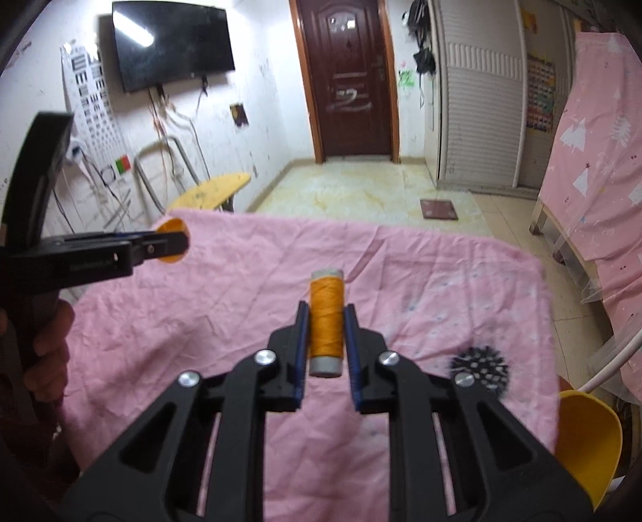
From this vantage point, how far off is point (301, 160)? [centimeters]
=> ~260.2 cm.
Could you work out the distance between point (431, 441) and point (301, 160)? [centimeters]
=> ~278.8 cm.
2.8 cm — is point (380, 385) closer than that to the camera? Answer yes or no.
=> No.
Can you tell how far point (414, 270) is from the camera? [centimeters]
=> ~21.4 cm.
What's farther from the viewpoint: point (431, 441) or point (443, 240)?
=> Point (443, 240).
